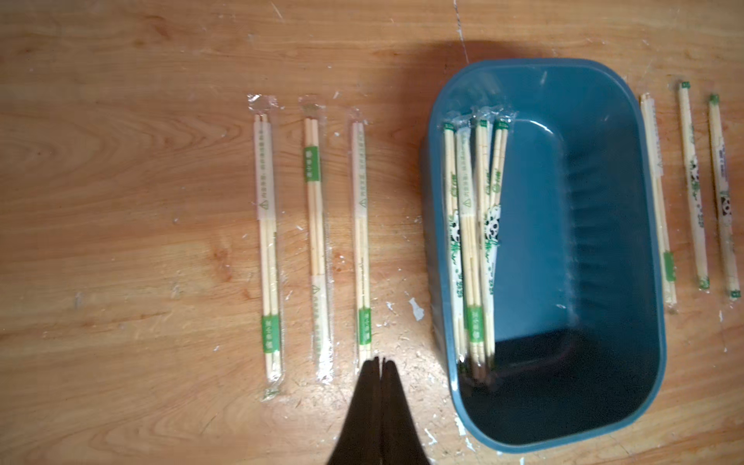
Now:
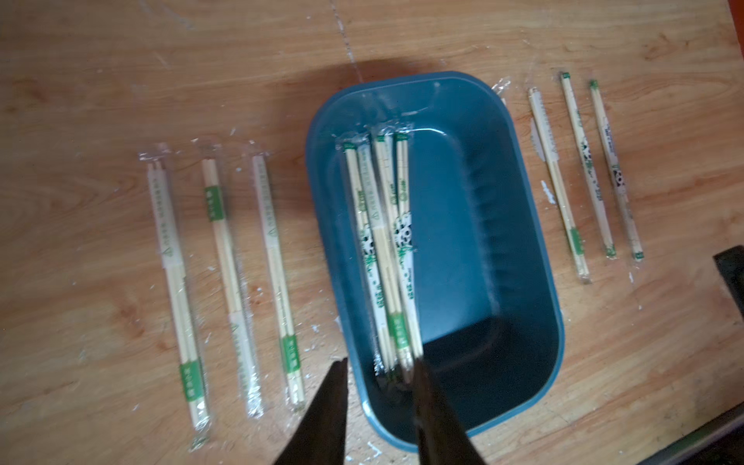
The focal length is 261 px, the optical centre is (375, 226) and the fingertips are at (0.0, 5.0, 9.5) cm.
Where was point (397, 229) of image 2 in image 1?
[487, 220]
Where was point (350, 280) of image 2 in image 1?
[438, 263]
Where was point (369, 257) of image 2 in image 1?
[454, 244]
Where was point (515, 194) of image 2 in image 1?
[628, 203]
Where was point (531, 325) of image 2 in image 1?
[618, 346]
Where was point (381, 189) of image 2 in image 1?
[476, 176]
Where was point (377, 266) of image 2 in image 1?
[461, 254]
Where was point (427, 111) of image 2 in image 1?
[533, 102]
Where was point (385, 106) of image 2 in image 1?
[489, 90]
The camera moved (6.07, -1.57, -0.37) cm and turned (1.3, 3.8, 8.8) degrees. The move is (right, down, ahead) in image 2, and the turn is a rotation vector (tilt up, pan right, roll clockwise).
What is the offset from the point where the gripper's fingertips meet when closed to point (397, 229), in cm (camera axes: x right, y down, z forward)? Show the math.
Match in image 1: (487, 220)
Lens distortion: small
Without the rotation = (487, 220) rotated by (-1.3, -3.8, -8.8) degrees = (465, 211)
Parallax in x = 465 - 397 = 68 px
Pixels from centre = 465 - 375 = 90 px
Depth = (focal length * move right - pixels from centre * move ahead) / parallax = (261 * 6.07 - 90 * (-0.37)) / 68 = (1584.27 - (-33.3)) / 68 = 1617.57 / 68 = 23.8 cm
Right of the camera = (x - centre x) * depth / focal length = (397 - 375) * 23.8 / 261 = 2.0 cm
Down from the camera = (y - centre y) * depth / focal length = (229 - 226) * 23.8 / 261 = 0.3 cm
Offset = (right, down, depth) - fingertips = (2.0, 0.3, 23.8) - (0.0, 5.0, 9.5) = (2.0, -4.7, 14.3) cm
Between the fingers? no
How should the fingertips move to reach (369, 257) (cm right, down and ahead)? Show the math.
Match in image 1: (454, 244)
Lens distortion: small
Without the rotation = (454, 244) rotated by (-1.3, -3.8, -8.8) degrees = (438, 239)
Parallax in x = 438 - 369 = 69 px
Pixels from centre = 438 - 375 = 63 px
Depth = (focal length * move right - pixels from centre * move ahead) / parallax = (261 * 6.07 - 63 * (-0.37)) / 69 = (1584.27 - (-23.31)) / 69 = 1607.58 / 69 = 23.3 cm
Right of the camera = (x - centre x) * depth / focal length = (369 - 375) * 23.3 / 261 = -0.5 cm
Down from the camera = (y - centre y) * depth / focal length = (257 - 226) * 23.3 / 261 = 2.8 cm
Offset = (right, down, depth) - fingertips = (-0.5, 2.8, 23.3) - (0.0, 5.0, 9.5) = (-0.5, -2.2, 13.8) cm
Between the fingers? no
